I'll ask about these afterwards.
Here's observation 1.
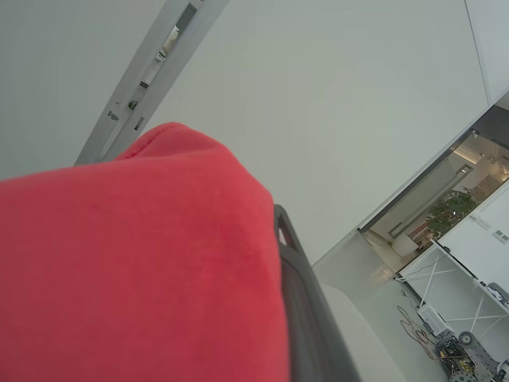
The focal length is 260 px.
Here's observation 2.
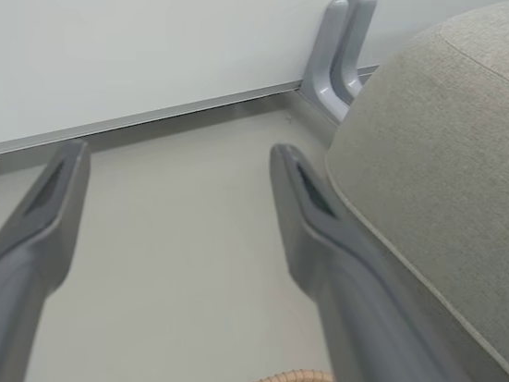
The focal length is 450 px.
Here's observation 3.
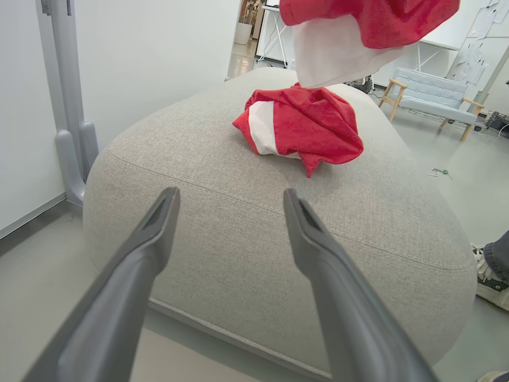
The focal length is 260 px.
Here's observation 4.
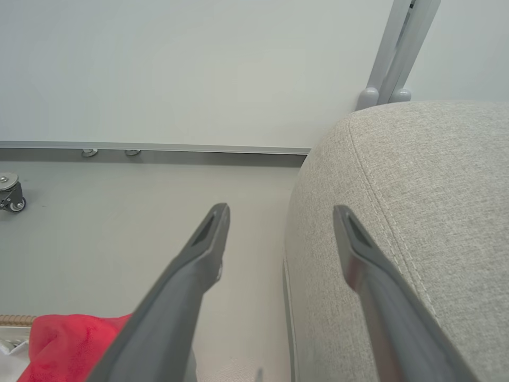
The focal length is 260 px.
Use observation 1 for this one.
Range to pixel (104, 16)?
44.7cm
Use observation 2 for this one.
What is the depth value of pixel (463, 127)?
44.6cm
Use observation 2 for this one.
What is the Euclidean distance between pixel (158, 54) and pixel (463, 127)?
37.4cm
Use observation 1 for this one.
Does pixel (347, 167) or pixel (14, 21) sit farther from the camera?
pixel (347, 167)
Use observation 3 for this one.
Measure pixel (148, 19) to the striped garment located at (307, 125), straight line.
62.1cm
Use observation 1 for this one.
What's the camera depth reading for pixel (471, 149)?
405.2cm
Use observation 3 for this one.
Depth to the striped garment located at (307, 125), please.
32.9cm
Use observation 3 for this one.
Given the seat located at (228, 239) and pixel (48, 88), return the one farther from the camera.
pixel (48, 88)
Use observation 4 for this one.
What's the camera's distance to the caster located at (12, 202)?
55.1cm
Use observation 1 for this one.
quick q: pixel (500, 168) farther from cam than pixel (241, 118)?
yes
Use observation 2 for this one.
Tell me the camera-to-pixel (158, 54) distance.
59.5cm
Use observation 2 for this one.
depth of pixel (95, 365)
48.2cm
